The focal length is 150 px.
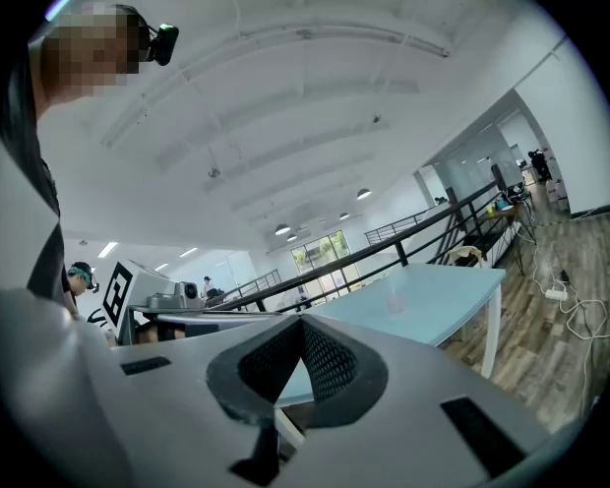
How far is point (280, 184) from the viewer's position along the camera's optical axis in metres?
4.486

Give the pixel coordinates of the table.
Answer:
[449,297]

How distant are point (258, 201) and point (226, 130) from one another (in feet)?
9.059

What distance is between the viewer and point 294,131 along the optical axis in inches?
109.79

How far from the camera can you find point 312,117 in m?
2.572

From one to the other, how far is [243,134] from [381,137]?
13.312ft

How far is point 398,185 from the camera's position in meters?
4.650

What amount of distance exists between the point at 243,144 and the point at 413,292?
3491 millimetres

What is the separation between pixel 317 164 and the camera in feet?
13.841

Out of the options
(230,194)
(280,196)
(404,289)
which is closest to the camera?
(404,289)

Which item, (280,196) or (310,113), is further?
(280,196)

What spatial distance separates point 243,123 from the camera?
2.111m

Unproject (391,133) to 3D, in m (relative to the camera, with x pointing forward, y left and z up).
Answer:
(3.636, -2.715, 3.449)

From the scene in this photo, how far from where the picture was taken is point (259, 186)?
410.9 cm

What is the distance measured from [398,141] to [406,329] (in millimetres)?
5248

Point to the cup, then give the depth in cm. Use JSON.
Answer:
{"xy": [396, 303], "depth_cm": 62.7}

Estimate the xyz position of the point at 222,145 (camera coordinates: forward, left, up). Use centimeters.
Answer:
(232.8, 158.2, 192.8)

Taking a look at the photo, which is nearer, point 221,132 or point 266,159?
point 221,132

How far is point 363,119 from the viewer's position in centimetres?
298.9
